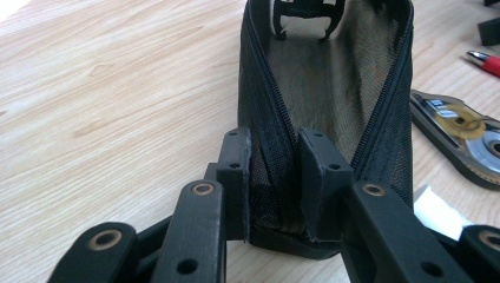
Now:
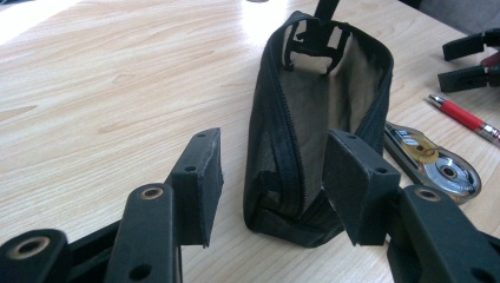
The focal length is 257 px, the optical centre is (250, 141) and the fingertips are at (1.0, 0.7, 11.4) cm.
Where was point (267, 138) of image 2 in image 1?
[255, 136]
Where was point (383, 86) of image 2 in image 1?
[403, 44]
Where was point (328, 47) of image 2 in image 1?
[325, 4]
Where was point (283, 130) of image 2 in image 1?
[274, 122]
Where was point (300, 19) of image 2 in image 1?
out of view
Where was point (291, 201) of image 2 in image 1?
[294, 217]
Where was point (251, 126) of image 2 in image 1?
[240, 118]
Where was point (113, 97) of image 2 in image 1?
[90, 92]
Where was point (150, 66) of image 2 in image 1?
[131, 52]
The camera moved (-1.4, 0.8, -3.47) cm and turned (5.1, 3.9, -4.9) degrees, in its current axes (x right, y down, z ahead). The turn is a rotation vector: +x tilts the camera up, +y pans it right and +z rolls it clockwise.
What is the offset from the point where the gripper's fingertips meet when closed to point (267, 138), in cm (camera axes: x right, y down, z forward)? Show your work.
Same point in image 1: (255, 136)
Lens distortion: small
Corrected for the turn = (255, 136) rotated by (-5.1, -3.9, 4.9) degrees = (237, 159)
Shift in x = 237 − 267 = -30 px
Pixels from centre = 237 − 250 = -13 px
Depth = (focal length × move right − pixels from centre × move ahead) / shift = (257 × (-1.4) − (-13) × (-3.47)) / (-30) = (-359.8 − 45.11) / (-30) = -404.91 / (-30) = 13.5 cm
Right of the camera = (x − centre x) × depth / focal length = (267 − 250) × 13.5 / 257 = 0.9 cm
Down from the camera = (y − centre y) × depth / focal length = (138 − 141) × 13.5 / 257 = -0.2 cm
From the fingertips = (right, down, depth) − fingertips = (0.9, -0.2, 13.5) − (1.0, 0.7, 11.4) = (-0.1, -0.9, 2.1) cm
If I closed now, would that point be between the fingertips? no
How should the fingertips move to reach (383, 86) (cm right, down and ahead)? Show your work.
Same point in image 1: (403, 44)
Lens distortion: small
Corrected for the turn = (403, 44) rotated by (-5.1, -3.9, 4.9) degrees = (383, 84)
Shift in y = 84 − 86 = -2 px, too small to triangulate
Depth by eye ≈ 15.8 cm
Right of the camera = (x − centre x) × depth / focal length = (383 − 250) × 15.8 / 257 = 8.2 cm
Down from the camera = (y − centre y) × depth / focal length = (86 − 141) × 15.8 / 257 = -3.4 cm
From the fingertips = (right, down, depth) − fingertips = (8.2, -3.4, 15.8) − (1.0, 0.7, 11.4) = (7.2, -4.1, 4.4) cm
If I closed now, would that point be between the fingertips? no
